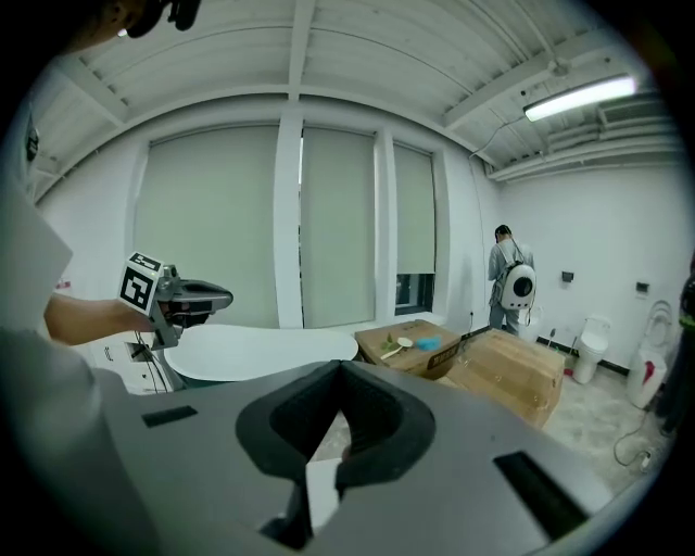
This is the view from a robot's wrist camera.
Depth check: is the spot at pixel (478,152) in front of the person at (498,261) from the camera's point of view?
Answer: no
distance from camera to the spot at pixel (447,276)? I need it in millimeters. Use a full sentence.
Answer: Measured from the camera, the spot at pixel (447,276) is 1781 millimeters away.
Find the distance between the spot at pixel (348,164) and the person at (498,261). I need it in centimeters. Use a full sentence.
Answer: Measured in 3D, the distance from the spot at pixel (348,164) to the person at (498,261) is 175.6 centimeters.
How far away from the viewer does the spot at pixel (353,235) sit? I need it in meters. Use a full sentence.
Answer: The camera sees the spot at pixel (353,235) at a depth of 1.574 meters.
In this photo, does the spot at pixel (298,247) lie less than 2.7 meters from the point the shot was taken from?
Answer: yes
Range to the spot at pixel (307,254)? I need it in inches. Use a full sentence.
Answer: The camera is separated from the spot at pixel (307,254) by 58.0 inches.
